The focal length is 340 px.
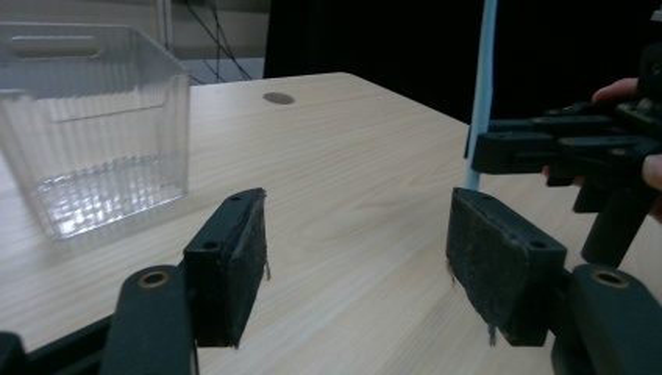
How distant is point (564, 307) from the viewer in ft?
0.205

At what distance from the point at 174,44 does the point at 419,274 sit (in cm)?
160.8

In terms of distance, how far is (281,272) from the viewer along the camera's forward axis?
0.240 metres

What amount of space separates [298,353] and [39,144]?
187 mm

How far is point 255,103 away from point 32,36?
0.273m

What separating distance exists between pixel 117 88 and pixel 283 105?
247 millimetres

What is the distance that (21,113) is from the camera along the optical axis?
6.84 inches

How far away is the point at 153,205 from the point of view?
267 millimetres

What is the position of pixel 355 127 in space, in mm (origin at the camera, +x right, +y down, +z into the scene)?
(34, -85, 479)

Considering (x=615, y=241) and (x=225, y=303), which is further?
(x=615, y=241)

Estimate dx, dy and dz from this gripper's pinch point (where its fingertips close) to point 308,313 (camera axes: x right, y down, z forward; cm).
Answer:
(-2.4, 7.3, 10.3)

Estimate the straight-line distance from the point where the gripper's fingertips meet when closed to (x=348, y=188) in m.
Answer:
0.234

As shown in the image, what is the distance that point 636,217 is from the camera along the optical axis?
0.723 ft

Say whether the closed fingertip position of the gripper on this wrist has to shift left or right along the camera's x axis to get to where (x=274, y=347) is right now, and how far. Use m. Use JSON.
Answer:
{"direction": "left", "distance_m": 0.042}

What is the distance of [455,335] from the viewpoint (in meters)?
0.224

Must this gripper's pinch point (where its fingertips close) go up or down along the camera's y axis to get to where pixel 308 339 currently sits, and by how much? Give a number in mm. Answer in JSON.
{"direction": "down", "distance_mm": 83}

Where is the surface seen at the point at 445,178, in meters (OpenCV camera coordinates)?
(0.137, -0.011, 0.404)

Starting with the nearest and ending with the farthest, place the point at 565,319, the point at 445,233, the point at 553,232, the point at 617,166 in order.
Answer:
the point at 565,319 < the point at 617,166 < the point at 445,233 < the point at 553,232

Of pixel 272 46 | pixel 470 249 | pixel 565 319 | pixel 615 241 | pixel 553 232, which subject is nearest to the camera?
pixel 565 319

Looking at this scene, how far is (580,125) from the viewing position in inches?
8.22

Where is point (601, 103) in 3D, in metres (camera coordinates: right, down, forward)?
(0.178, -0.055, 0.221)

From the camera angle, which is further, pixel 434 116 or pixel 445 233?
pixel 434 116

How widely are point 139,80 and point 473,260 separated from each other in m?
0.303

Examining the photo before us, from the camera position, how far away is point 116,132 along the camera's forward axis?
0.215 metres

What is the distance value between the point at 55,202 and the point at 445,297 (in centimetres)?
27.0

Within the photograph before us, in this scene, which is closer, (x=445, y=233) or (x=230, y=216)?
(x=230, y=216)

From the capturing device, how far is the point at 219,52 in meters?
1.648
